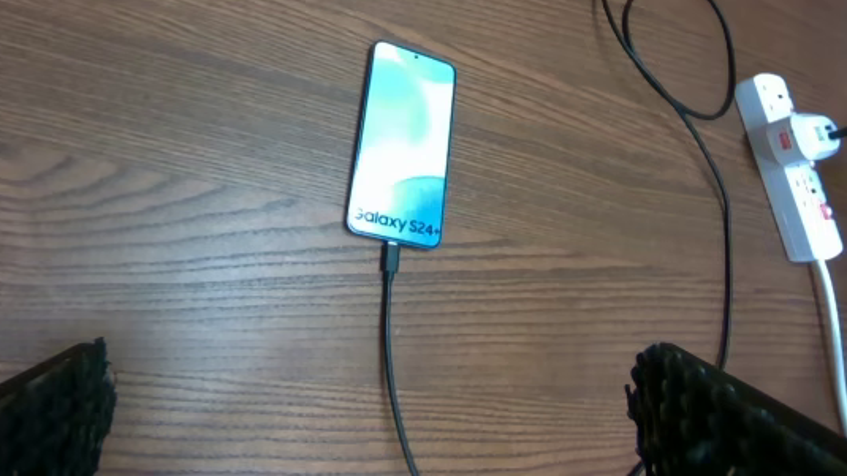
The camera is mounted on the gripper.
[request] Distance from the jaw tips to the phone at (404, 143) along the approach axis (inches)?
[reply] Around 11.8 inches to go.
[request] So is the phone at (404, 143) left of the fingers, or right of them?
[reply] I'd say right.
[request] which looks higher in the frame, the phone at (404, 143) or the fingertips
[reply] The phone at (404, 143) is higher in the frame.
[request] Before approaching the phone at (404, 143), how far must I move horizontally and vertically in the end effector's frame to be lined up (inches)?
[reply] Move 1.4 inches right and 2.7 inches down.
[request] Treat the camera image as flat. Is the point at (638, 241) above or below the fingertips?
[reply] The point at (638, 241) appears above the fingertips in the camera image.
